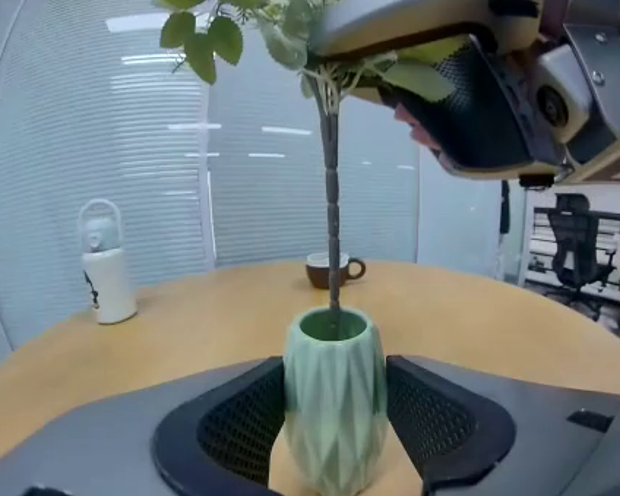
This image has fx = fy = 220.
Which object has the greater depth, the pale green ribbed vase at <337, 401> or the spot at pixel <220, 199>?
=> The spot at pixel <220, 199>.
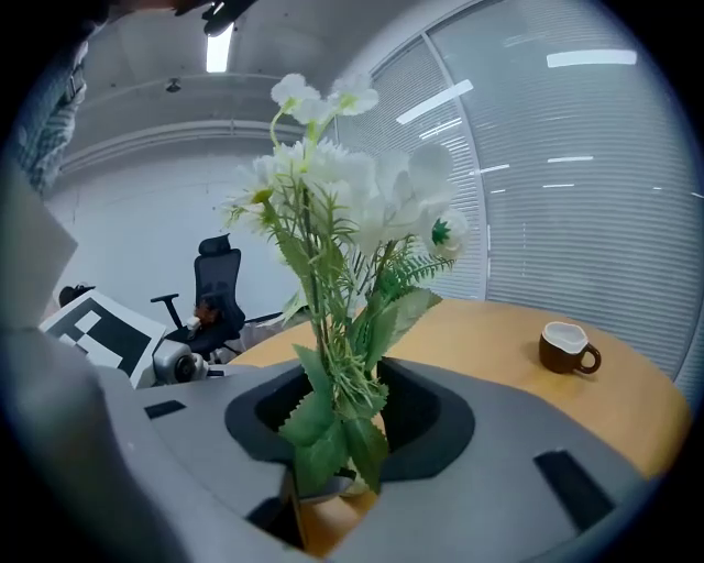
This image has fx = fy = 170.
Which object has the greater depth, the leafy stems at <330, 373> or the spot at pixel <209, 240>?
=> The spot at pixel <209, 240>.
